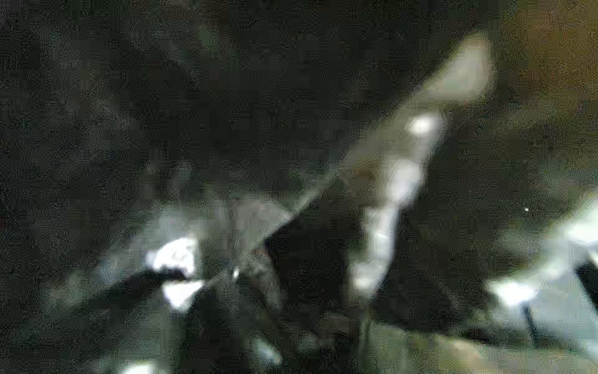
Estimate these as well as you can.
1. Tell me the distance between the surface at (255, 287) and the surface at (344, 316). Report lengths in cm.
3.5cm
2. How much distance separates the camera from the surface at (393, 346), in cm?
7.3cm
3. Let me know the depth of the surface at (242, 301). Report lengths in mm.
74mm
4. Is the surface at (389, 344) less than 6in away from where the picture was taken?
yep
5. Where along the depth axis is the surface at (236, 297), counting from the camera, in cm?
7.5cm
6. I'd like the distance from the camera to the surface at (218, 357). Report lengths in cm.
6.0cm
